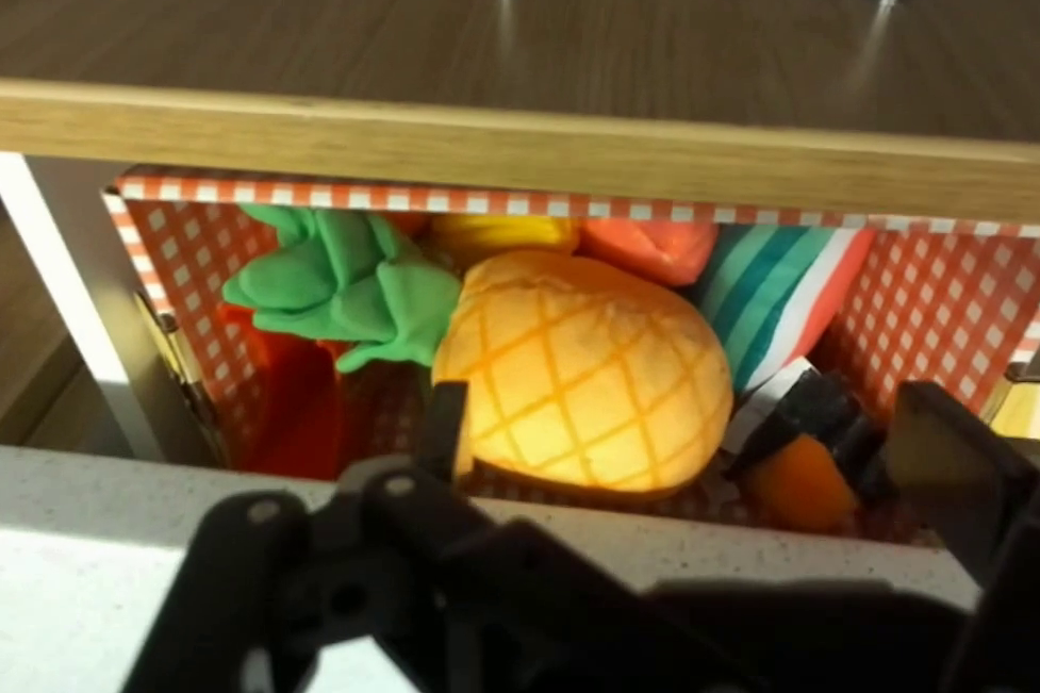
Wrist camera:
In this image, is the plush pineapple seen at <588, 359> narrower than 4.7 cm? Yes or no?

No

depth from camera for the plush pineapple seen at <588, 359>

22.5 cm

